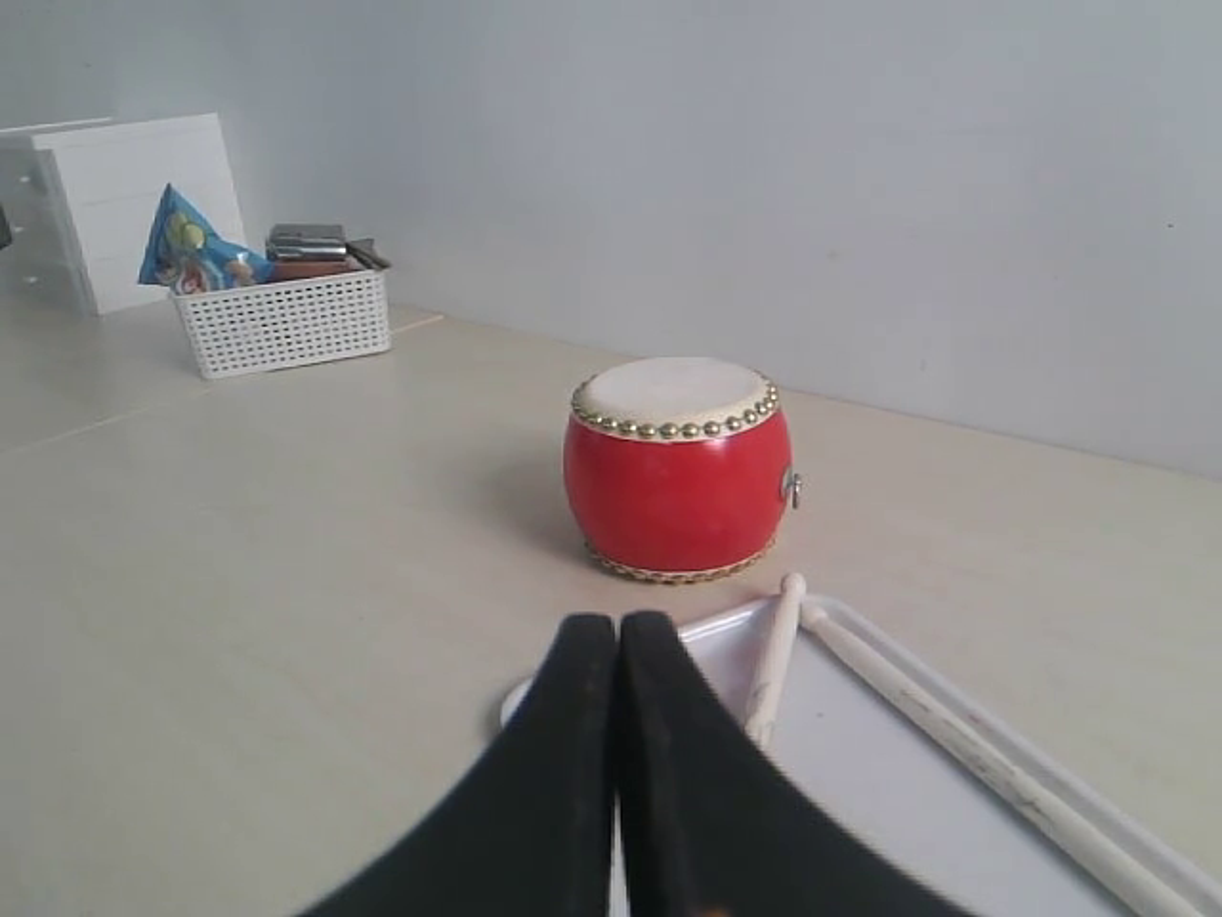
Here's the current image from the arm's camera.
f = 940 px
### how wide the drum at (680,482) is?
Roughly 13.3cm.

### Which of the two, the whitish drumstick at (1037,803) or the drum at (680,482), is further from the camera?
The drum.

